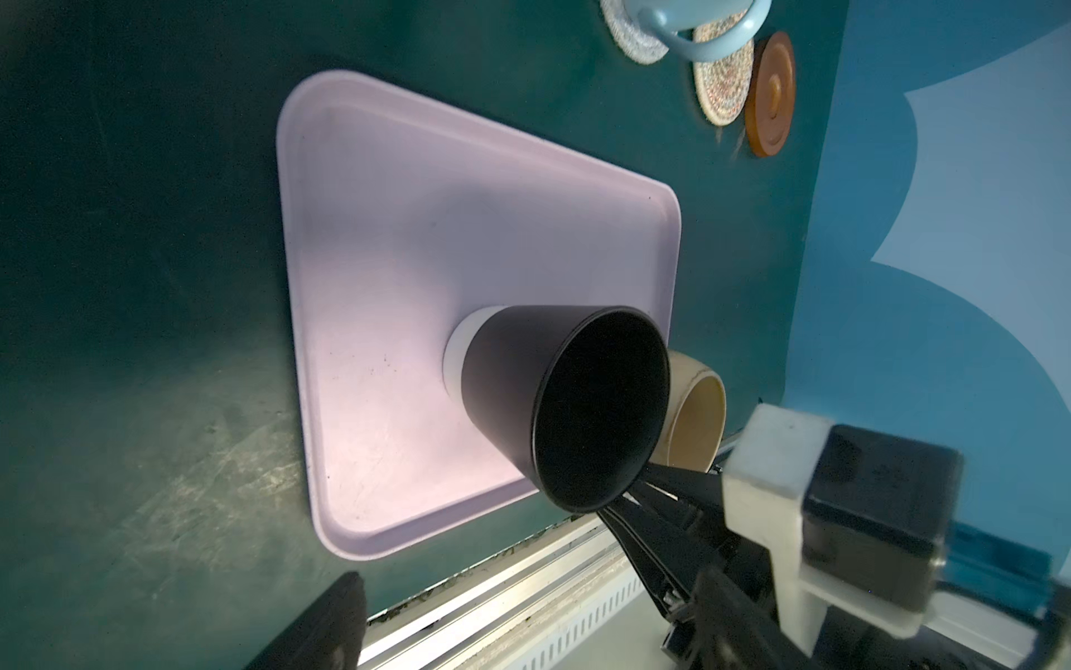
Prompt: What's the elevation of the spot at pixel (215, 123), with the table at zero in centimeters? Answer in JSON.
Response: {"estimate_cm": 0.0}

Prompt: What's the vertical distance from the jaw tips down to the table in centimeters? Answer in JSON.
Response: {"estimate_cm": 13.9}

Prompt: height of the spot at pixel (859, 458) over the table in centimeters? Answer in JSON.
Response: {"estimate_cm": 18.5}

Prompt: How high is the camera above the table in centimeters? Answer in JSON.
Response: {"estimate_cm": 20.0}

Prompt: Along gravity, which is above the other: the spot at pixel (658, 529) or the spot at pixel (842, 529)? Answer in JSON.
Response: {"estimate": "spot at pixel (842, 529)"}

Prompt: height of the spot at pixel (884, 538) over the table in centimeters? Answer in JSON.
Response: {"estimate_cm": 19.5}

